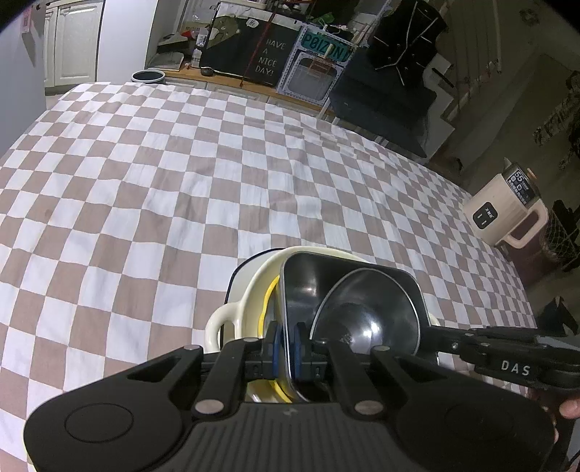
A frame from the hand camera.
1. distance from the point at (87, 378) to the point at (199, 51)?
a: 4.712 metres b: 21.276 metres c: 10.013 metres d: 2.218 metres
d
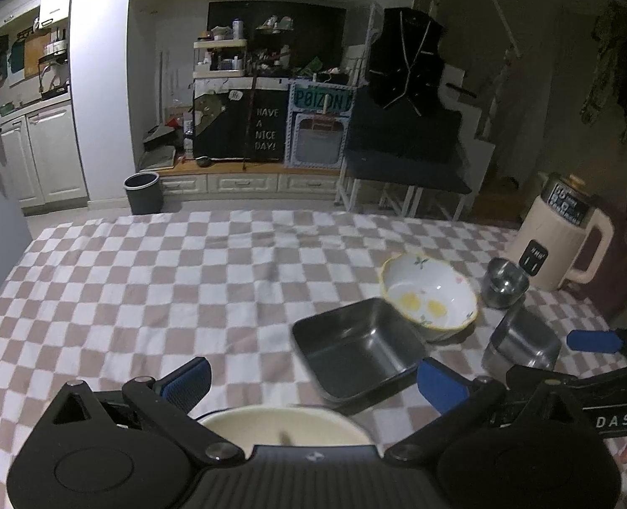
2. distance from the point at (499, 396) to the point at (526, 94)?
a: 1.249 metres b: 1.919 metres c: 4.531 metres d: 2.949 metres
d
